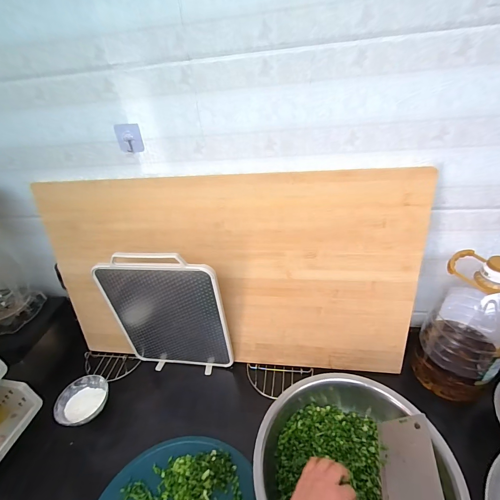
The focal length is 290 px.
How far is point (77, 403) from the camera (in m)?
0.70
